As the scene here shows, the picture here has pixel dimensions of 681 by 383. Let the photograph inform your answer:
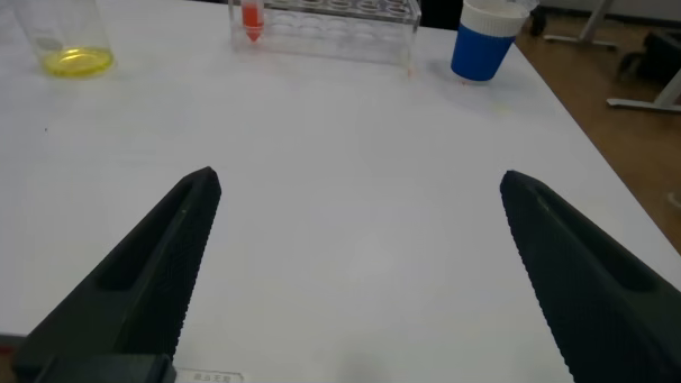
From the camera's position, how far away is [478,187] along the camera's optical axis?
13.35 inches

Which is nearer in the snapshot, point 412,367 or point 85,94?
point 412,367

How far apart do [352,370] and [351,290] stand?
5.3 cm

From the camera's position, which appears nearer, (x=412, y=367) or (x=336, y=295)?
(x=412, y=367)

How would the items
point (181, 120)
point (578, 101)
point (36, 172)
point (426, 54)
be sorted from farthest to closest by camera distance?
point (578, 101) → point (426, 54) → point (181, 120) → point (36, 172)

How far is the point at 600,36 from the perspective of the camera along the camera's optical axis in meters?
2.925

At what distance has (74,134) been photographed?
1.098ft

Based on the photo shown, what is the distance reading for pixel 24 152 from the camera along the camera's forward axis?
31.0 cm

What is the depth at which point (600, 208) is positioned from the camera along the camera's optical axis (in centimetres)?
33.6

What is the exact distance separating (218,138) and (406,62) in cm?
28.9

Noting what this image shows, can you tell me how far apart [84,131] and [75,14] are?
13.6 cm

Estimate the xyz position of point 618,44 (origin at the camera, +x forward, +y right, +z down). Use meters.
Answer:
(2.841, 2.138, -1.133)

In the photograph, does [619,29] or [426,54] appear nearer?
[426,54]

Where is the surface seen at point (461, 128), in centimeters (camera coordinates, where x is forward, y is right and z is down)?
(40.8, 13.4, -7.0)

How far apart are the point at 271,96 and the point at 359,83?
0.371 ft

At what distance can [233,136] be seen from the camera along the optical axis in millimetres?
357

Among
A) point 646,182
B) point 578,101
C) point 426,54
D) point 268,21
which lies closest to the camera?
point 268,21

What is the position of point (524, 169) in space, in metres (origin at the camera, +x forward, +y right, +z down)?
(0.366, 0.183, -0.022)

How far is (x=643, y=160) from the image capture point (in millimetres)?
1723

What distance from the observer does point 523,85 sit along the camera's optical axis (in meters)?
0.500

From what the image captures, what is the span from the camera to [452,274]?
266 mm

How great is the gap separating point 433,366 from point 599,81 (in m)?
2.730

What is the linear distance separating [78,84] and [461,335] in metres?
0.453
